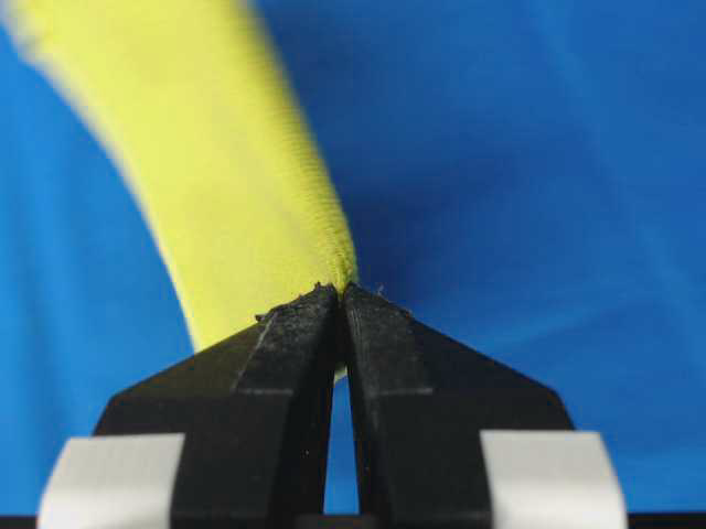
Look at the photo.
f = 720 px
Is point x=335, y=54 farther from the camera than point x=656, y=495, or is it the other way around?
point x=335, y=54
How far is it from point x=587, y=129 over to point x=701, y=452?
6.1 inches
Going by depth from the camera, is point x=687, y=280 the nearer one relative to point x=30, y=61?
yep
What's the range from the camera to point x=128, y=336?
13.3 inches
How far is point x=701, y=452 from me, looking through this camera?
11.7 inches
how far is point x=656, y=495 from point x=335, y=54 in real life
10.2 inches
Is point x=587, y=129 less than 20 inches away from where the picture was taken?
yep
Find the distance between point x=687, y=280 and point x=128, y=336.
10.1 inches
